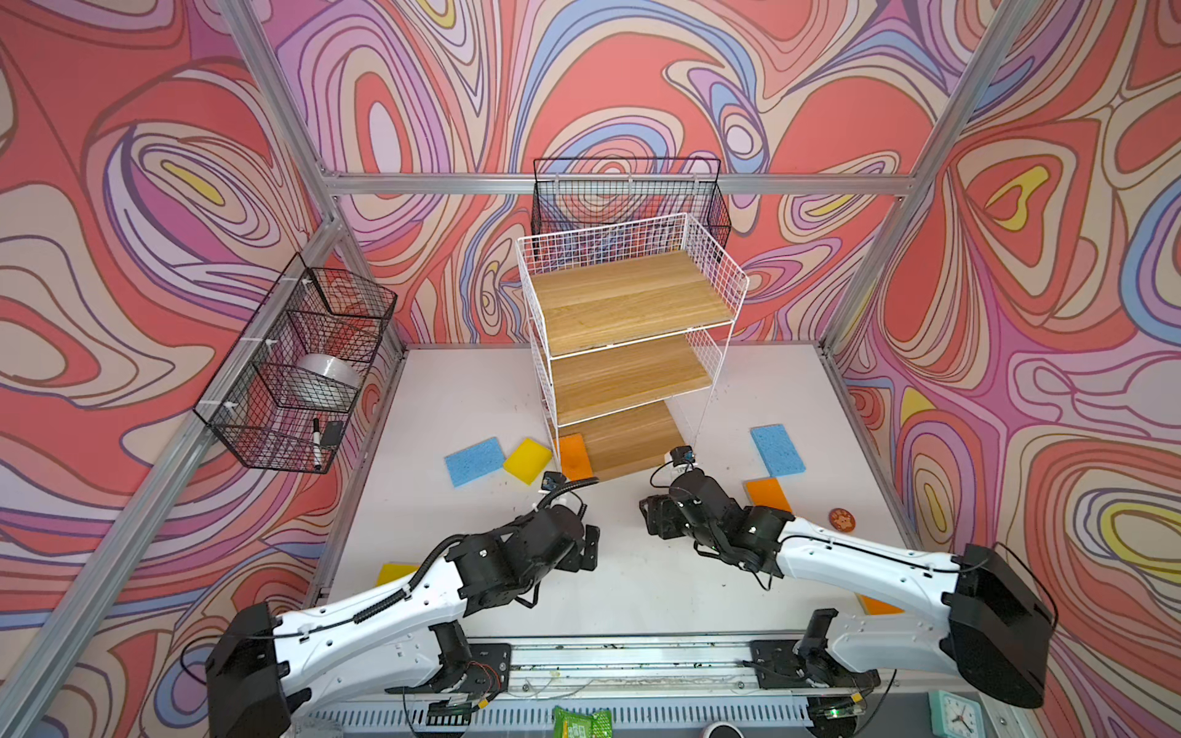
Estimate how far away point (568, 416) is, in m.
0.779
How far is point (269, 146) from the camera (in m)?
0.787
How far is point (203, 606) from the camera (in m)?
0.636
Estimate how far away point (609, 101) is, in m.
0.848
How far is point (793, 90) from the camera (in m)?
0.833
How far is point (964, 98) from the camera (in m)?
0.804
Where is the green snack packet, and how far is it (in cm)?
(599, 724), 68.8 cm
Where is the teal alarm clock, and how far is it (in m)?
(953, 716), 0.688 m
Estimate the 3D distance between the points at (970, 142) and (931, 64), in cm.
15.6
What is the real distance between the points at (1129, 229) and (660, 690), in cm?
90.9
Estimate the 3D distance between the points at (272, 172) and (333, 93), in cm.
17.8
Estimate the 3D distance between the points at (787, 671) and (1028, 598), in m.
0.410
